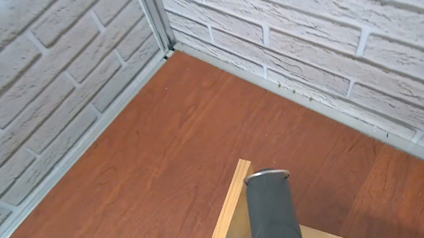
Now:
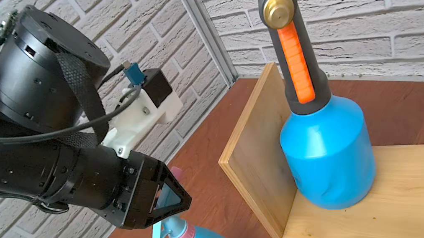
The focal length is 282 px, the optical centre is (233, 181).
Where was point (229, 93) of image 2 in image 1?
[165, 68]
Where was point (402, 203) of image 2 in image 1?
out of view
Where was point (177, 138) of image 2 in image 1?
[94, 113]
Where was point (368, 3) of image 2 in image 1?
[340, 42]
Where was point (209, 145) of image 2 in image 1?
[138, 141]
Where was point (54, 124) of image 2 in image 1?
out of view
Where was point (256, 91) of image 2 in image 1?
[224, 209]
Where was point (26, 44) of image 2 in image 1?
out of view
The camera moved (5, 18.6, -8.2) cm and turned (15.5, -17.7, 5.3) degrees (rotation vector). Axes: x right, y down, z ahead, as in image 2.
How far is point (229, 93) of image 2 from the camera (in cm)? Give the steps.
Same point in image 1: (165, 68)
Lens distortion: small, but non-square pixels can throw off triangulation
Depth ≈ 81.9 cm
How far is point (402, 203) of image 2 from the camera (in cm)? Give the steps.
Same point in image 1: out of view, so can't triangulate
Depth ≈ 32.1 cm
